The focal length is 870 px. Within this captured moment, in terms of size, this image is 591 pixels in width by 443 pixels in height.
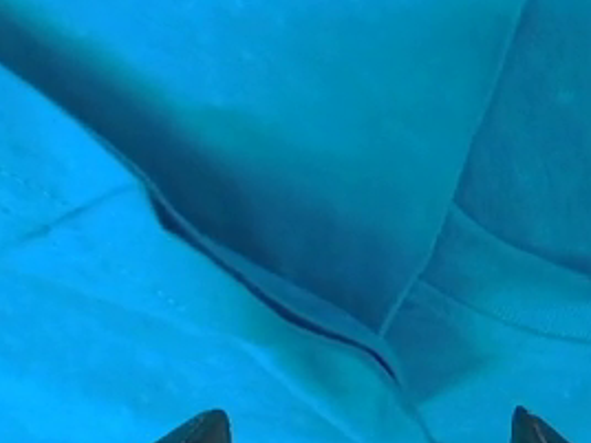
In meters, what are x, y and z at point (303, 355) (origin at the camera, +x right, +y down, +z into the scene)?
(0.002, 0.027, 0.172)

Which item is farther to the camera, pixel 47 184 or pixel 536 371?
pixel 536 371

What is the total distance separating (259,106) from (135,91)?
21 mm

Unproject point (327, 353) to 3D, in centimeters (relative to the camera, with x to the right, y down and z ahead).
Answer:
(0.6, 2.6, 17.1)

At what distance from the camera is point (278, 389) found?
182 millimetres

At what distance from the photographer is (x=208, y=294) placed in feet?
0.54

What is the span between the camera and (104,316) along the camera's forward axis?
0.17 meters

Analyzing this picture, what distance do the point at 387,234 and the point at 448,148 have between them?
0.066 feet

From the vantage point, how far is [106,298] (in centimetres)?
17.1

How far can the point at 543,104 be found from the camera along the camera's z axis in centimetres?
15.5

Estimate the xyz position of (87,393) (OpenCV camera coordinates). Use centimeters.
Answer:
(-4.3, 3.6, 18.3)

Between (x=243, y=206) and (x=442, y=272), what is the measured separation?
4.1cm

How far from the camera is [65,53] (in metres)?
0.15

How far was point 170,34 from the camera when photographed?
15.2cm

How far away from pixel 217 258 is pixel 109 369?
0.04m

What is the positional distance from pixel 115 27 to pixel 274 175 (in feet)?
0.12

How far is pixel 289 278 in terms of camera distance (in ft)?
0.56

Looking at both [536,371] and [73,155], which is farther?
[536,371]

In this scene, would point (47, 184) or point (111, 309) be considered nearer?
point (47, 184)

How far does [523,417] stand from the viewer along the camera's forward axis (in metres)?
0.14

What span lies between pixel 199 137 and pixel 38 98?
0.03m
